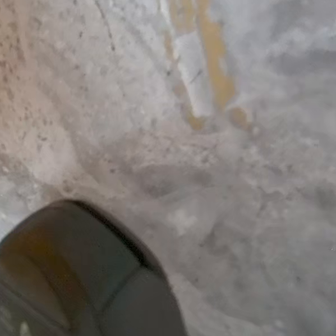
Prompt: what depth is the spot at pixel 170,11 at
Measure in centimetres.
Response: 9.9 centimetres

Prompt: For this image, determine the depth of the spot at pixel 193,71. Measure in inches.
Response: 3.9 inches

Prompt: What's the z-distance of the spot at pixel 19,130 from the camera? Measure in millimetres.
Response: 98 millimetres

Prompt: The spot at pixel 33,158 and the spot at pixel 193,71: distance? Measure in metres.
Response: 0.046 metres

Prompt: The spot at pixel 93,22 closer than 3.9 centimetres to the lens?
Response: No

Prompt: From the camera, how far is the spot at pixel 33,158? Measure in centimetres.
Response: 9.8 centimetres

